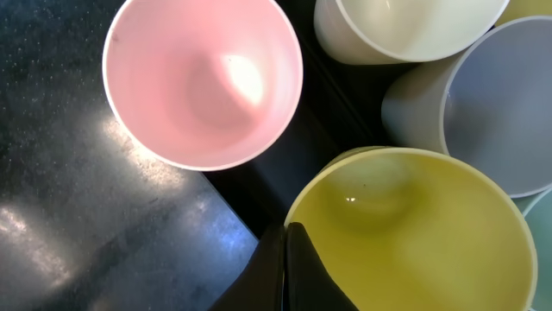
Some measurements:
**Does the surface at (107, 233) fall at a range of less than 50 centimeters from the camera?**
Yes

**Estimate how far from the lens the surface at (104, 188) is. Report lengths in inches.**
7.8 inches

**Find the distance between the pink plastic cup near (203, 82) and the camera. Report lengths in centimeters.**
17.6 centimeters

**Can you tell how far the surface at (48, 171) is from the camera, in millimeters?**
193 millimeters

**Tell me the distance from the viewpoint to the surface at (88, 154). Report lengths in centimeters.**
19.3 centimeters

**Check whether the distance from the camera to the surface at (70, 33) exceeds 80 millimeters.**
Yes

